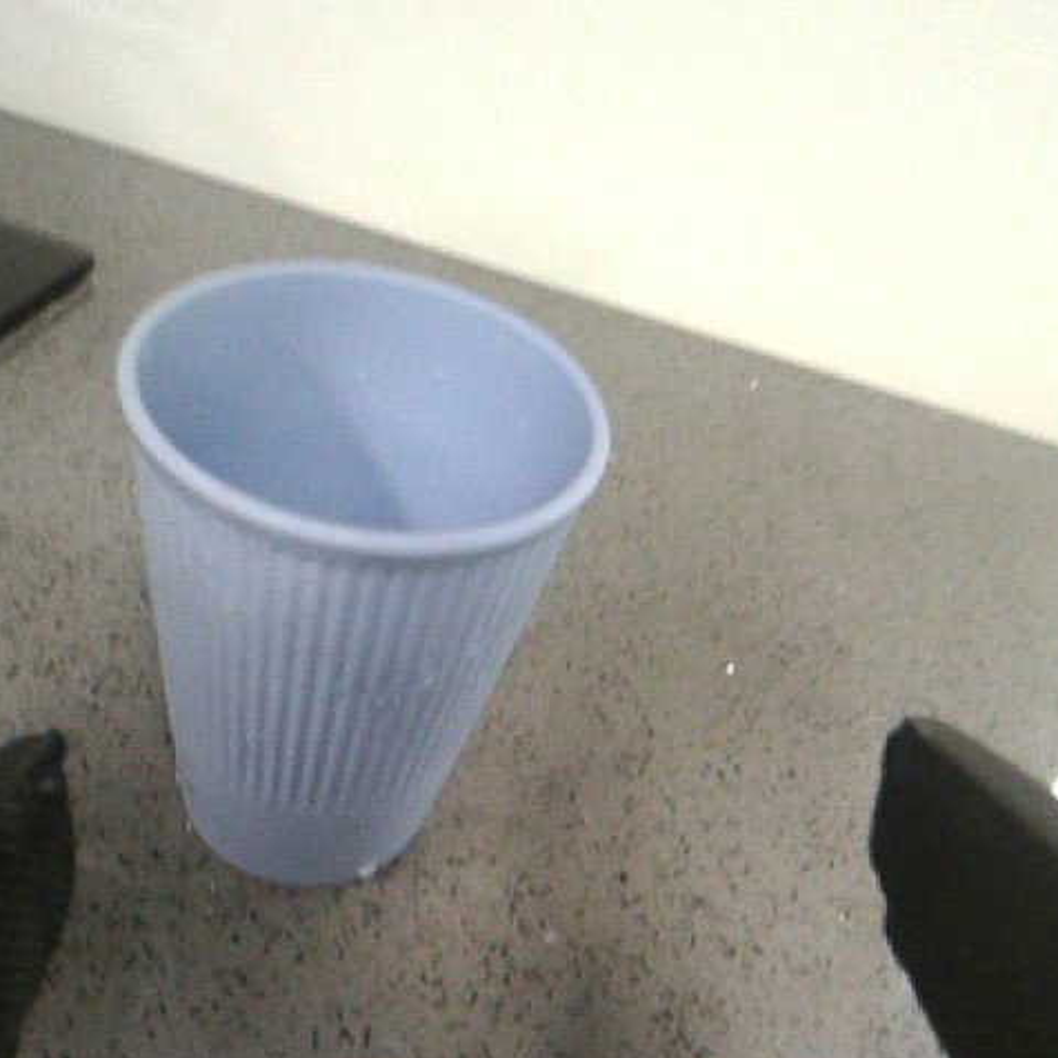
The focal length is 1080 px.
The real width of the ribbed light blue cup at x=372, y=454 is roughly 7.3 cm.
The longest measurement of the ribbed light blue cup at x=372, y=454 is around 11.6 cm.
